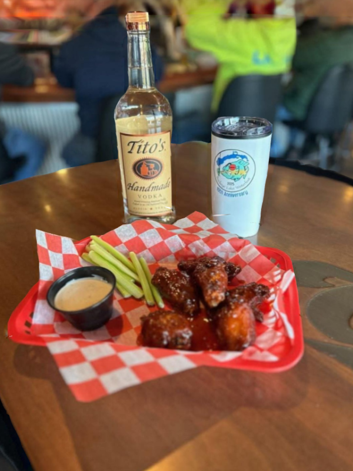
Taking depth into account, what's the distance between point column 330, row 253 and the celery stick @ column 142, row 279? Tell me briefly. Just about 27.1 cm.
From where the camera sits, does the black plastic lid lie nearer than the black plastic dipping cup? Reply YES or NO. NO
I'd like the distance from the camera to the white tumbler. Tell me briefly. Depth: 73.4 cm.
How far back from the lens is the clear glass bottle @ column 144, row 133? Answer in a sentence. Its depth is about 76.7 cm.
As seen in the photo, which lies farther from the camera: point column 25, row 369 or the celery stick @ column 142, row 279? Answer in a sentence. The celery stick @ column 142, row 279 is the farther one.
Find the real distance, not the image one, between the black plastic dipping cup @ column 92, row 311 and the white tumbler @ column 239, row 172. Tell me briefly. Estimated: 28.8 cm.
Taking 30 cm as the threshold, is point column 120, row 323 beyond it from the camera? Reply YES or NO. YES
